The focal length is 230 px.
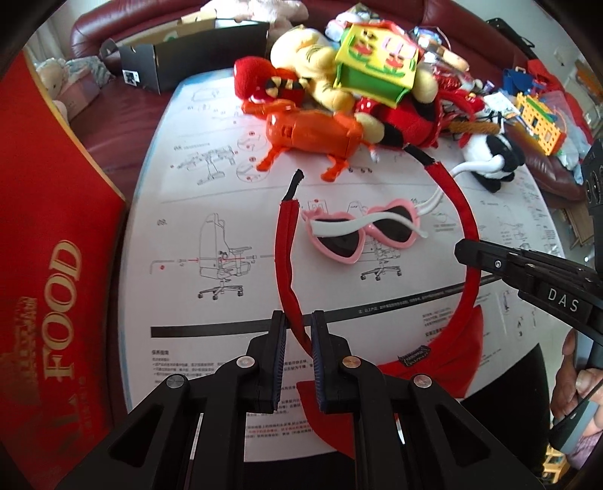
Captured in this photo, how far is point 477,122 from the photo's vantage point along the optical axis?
204 millimetres

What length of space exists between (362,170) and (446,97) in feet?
0.828

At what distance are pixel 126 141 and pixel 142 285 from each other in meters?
0.259

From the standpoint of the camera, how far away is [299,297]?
183 mm

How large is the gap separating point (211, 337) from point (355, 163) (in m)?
0.230

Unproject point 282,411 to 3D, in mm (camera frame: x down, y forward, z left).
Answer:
(116, 148, 13)

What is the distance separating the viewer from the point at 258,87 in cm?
22.9

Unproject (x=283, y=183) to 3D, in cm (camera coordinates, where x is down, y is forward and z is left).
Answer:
(-7.5, 22.5, 1.7)

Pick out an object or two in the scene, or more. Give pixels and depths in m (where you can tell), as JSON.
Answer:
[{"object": "red headband", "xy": [285, 248], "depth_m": 0.124}, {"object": "orange plastic toy", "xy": [309, 136], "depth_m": 0.205}, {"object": "yellow-green felt house", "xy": [377, 63]}, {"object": "red bow", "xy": [448, 354], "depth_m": 0.159}, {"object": "dark red sofa", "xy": [112, 34]}, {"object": "white instruction sheet", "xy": [211, 188], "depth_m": 0.217}]

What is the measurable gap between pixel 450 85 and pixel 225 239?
1.421ft

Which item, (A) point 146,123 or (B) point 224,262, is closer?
(B) point 224,262

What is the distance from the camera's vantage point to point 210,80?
0.314m

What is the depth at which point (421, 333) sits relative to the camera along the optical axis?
177 millimetres

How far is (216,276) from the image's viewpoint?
7.23 inches

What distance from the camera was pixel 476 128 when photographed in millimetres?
206

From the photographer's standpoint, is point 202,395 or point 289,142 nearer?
point 202,395

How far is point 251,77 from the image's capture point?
21.5 cm

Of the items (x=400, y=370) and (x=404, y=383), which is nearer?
(x=404, y=383)
